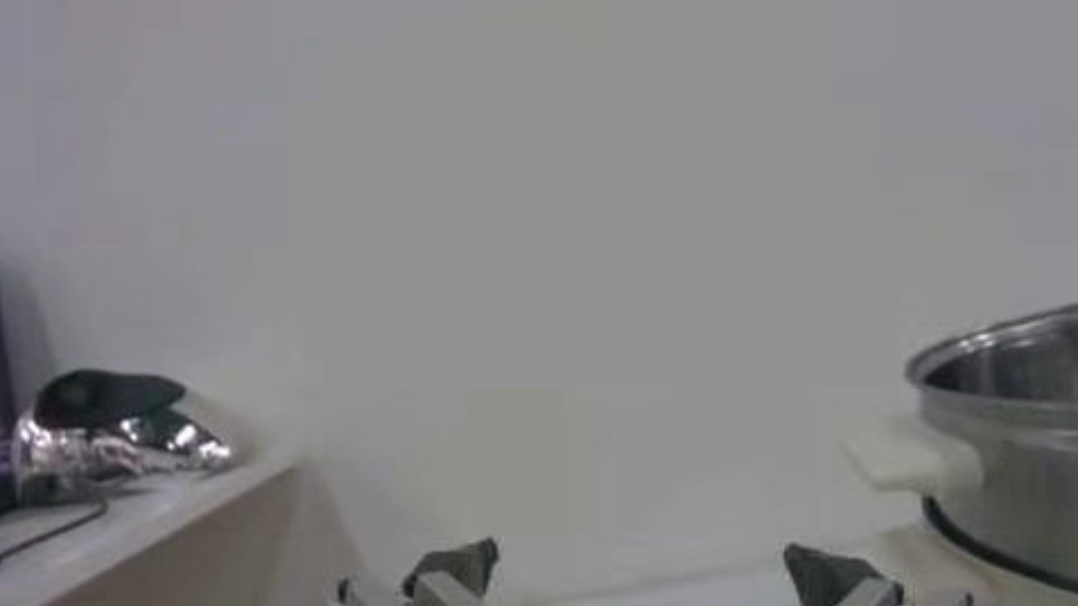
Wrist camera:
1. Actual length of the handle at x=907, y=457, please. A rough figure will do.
0.07 meters.
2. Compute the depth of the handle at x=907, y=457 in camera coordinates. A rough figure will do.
0.33 meters.
